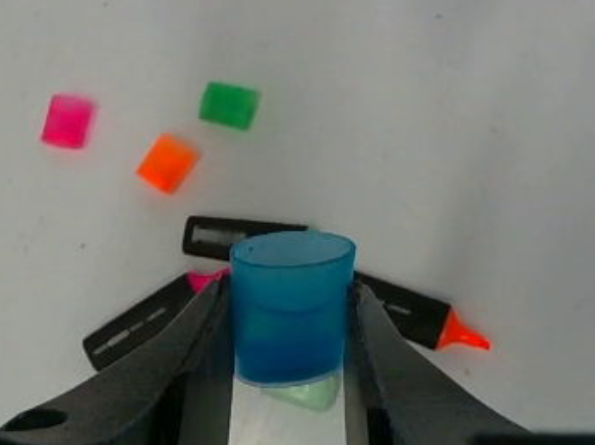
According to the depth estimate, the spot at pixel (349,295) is 5.3 inches from the camera.
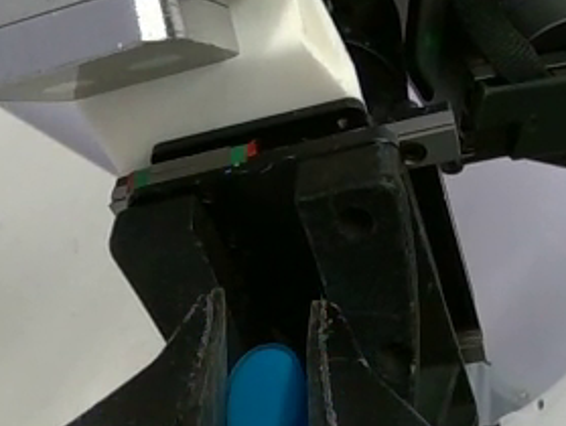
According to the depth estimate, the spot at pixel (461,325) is 8.7 inches from the camera.
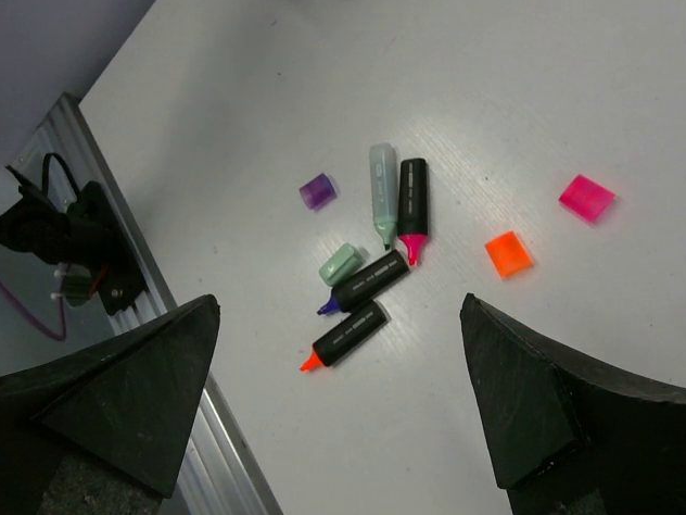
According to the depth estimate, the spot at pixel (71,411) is 3.0 inches from the camera.
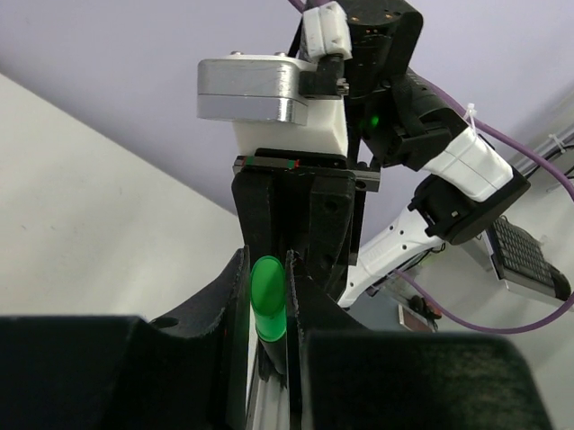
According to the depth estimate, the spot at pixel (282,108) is 5.3 inches from the camera.
